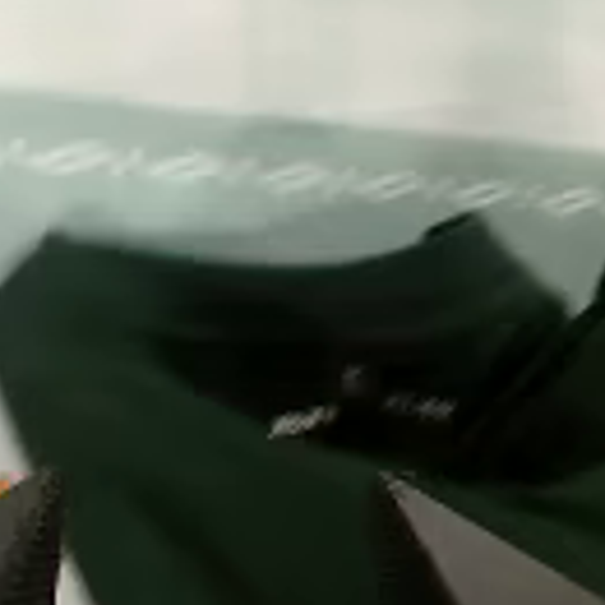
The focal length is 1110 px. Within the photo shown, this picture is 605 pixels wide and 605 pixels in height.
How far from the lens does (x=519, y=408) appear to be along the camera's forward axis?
37.2 centimetres

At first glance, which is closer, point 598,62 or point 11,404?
point 11,404

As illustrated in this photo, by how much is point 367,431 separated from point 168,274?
3.24 inches

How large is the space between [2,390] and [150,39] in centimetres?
11.3

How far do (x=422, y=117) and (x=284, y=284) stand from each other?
0.250 ft

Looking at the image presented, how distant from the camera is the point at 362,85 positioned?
14.20 inches

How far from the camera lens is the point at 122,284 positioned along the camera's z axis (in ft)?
1.051

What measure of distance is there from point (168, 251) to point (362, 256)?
6.5cm

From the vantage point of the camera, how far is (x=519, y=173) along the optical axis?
38.4 cm

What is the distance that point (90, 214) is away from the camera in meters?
0.319

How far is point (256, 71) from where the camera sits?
0.345 meters

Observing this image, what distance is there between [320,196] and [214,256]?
0.134 ft

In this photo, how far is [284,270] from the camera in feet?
1.126

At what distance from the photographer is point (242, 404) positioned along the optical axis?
0.337 meters

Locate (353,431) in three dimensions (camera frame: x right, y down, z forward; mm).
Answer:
(16, 41, 352)

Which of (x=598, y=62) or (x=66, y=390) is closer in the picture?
(x=66, y=390)

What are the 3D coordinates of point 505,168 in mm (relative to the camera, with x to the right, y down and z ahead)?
(68, -45, 382)

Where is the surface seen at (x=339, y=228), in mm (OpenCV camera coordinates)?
(12, -23, 353)

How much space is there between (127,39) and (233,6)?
0.120 ft

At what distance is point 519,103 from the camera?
38.6 centimetres
